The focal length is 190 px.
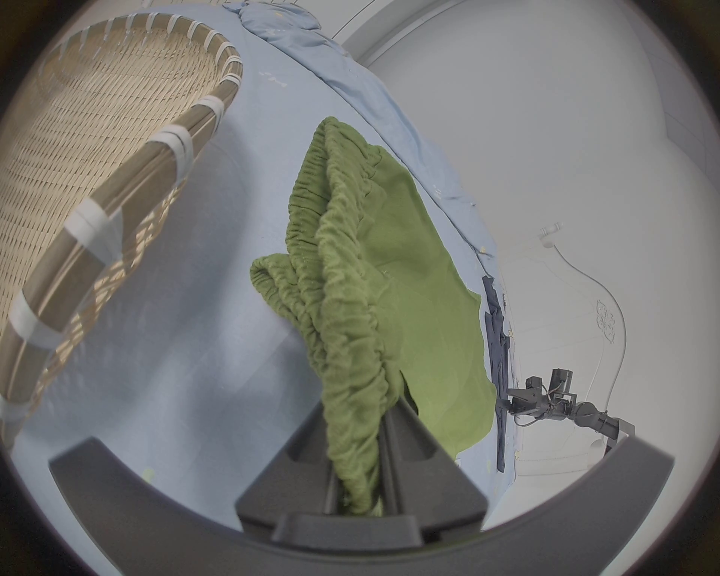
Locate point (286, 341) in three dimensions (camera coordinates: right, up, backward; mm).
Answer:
(-48, -35, -120)

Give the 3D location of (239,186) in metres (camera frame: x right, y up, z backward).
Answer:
(-0.091, 0.077, -0.123)

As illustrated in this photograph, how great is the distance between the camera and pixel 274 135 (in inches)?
6.33

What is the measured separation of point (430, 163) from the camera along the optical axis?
48.3 cm

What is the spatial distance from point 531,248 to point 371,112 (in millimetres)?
1312

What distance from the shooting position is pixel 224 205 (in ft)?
0.37

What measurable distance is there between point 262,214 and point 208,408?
0.13m

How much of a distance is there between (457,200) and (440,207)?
11.0 cm

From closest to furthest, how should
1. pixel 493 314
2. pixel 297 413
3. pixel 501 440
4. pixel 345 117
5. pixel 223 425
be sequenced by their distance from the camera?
1. pixel 223 425
2. pixel 297 413
3. pixel 345 117
4. pixel 501 440
5. pixel 493 314

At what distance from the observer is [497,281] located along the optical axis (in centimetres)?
81.2

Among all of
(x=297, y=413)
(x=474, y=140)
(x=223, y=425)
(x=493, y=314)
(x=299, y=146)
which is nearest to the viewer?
(x=223, y=425)

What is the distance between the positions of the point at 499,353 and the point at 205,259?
0.75 m

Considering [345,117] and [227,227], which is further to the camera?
[345,117]

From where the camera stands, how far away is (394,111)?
1.356 feet

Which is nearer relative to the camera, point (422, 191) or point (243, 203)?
point (243, 203)

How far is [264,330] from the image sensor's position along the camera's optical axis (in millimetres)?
112

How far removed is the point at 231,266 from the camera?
0.11m

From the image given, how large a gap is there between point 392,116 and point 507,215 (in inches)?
57.15

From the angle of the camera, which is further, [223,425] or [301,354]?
[301,354]

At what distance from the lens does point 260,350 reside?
106mm

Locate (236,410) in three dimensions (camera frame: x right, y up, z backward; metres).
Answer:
(-0.068, -0.068, -0.084)

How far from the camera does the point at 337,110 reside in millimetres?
288
